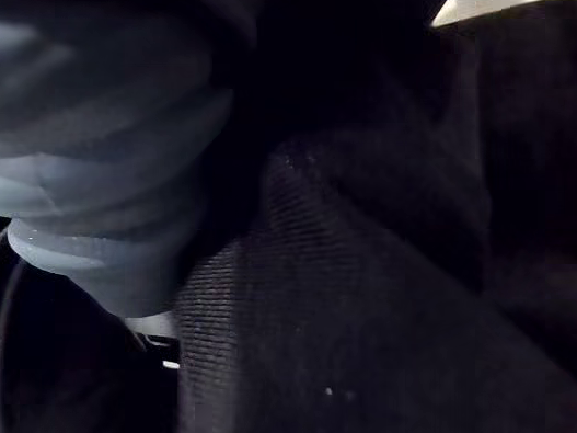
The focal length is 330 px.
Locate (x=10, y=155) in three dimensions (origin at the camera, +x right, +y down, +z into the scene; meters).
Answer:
(-0.037, -0.008, 0.040)

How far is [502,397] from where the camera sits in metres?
0.041

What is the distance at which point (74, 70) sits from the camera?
1.35 inches

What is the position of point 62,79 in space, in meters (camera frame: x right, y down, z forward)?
(-0.025, -0.015, 0.035)

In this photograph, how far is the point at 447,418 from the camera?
4.0cm

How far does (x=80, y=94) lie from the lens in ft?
0.119

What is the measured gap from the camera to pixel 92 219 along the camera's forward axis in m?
0.049

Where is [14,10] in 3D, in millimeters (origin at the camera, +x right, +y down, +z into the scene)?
(-26, -20, 29)

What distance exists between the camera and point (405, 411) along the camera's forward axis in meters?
0.041

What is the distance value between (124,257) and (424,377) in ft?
0.159

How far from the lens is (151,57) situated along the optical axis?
37mm

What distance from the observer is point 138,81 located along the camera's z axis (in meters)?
0.037

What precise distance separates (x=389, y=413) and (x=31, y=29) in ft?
0.194

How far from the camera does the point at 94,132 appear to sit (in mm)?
40
